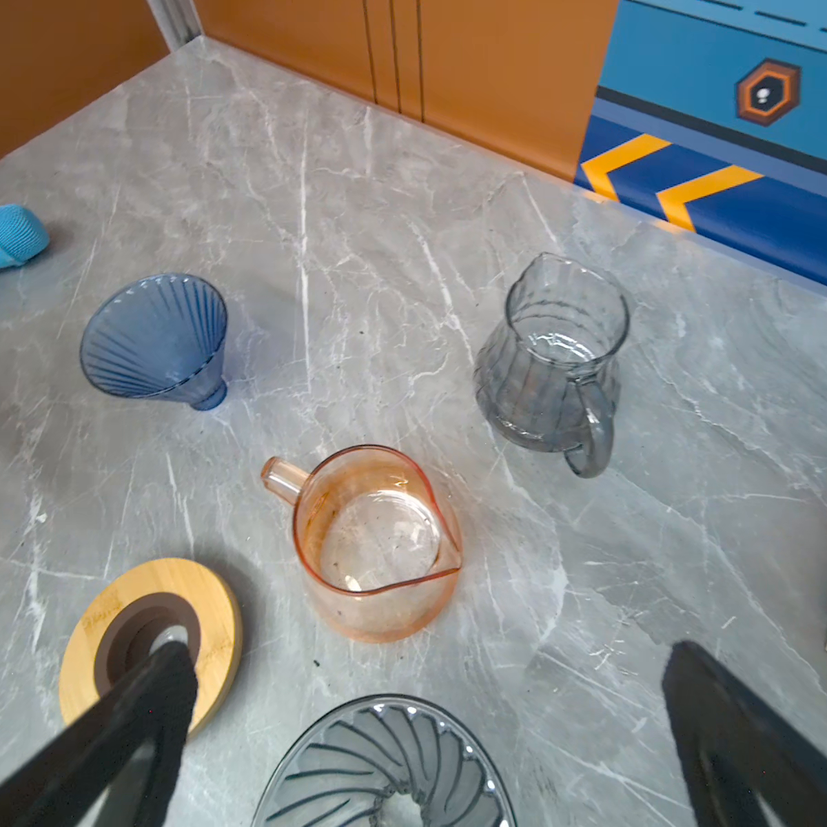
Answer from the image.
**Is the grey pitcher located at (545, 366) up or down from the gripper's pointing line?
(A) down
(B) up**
A

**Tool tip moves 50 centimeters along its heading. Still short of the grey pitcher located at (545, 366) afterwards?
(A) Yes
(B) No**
B

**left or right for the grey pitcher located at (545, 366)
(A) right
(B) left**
A

